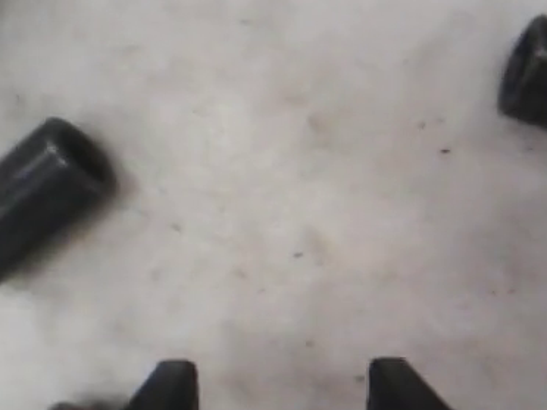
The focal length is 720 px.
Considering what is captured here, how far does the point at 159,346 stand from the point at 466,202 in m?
0.067

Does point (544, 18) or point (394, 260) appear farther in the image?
point (394, 260)

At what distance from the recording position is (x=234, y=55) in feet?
0.441

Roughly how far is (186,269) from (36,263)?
3.1 cm

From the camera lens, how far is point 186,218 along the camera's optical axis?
5.56 inches

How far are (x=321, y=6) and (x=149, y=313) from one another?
2.71 inches

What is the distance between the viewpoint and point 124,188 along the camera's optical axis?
14.2 centimetres

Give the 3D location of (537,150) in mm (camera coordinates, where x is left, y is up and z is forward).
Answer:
(-48, 10, 131)

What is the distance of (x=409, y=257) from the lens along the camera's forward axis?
13.7cm

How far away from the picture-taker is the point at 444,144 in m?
0.132

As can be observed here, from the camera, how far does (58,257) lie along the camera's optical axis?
0.146 meters

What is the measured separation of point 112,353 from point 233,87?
60 millimetres

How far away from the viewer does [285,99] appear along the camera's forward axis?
135 millimetres

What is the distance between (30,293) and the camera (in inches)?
5.83

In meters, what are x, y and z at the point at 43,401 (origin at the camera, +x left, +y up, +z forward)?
(0.048, -0.041, 0.152)

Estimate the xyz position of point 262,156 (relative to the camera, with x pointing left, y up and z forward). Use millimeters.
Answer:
(2, 9, 137)

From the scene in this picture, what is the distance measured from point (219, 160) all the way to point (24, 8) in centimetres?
4.7

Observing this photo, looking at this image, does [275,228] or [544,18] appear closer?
[544,18]

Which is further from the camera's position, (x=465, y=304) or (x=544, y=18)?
(x=465, y=304)

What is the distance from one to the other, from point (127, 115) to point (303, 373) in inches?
2.43

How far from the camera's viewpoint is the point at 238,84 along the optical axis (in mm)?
135
